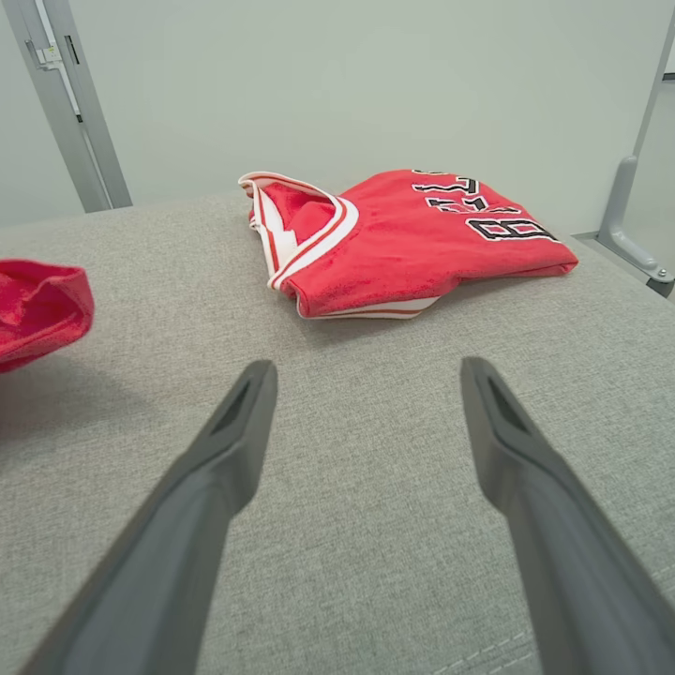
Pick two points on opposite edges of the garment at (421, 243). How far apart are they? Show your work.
True size ≈ 21.3 cm
Endpoints: (263, 246), (559, 241)
Apparent size = √((559 − 263)² + (246 − 241)²) = 296 px
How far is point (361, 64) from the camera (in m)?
0.680
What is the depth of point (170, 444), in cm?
22.2
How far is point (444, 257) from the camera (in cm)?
29.1
